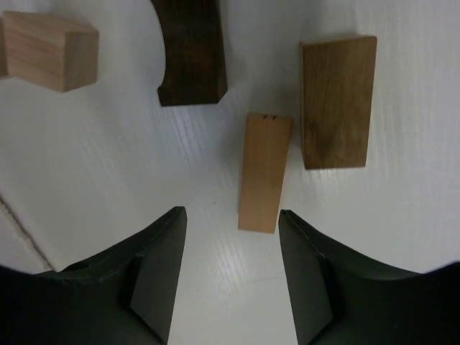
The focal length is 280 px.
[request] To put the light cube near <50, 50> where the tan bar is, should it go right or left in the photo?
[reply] right
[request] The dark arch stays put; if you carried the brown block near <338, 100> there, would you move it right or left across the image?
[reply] left
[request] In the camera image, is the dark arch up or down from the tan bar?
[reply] up
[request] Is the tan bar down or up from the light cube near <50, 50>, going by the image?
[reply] down
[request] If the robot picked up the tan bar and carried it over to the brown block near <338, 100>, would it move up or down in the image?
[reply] up
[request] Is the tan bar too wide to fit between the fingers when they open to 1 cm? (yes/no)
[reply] yes
